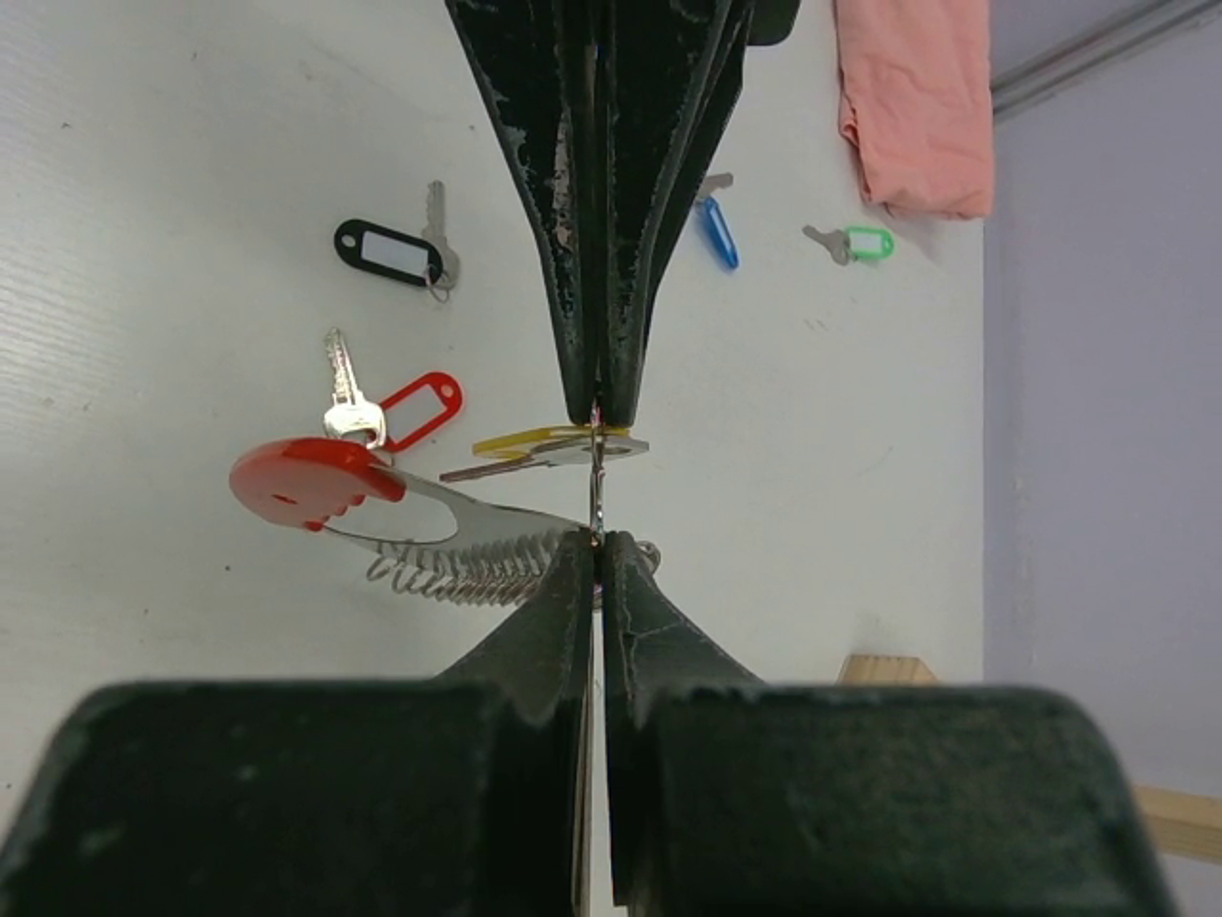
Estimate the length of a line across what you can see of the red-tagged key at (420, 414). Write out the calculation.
Actual size ≈ 2.2 cm
Edge pixels: (404, 388), (432, 432)
Apparent size = √((432 − 404)² + (432 − 388)²) = 52 px
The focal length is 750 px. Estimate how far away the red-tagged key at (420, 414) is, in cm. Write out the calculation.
Distance from the camera = focal length × actual size ÷ apparent size = 750 × 2.2 ÷ 52 = 31.7 cm
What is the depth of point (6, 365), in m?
0.24
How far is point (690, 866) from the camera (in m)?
0.03
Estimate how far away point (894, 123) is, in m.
0.58
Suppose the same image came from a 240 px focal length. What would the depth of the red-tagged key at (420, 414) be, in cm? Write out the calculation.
Distance from the camera = focal length × actual size ÷ apparent size = 240 × 2.2 ÷ 52 = 10.2 cm
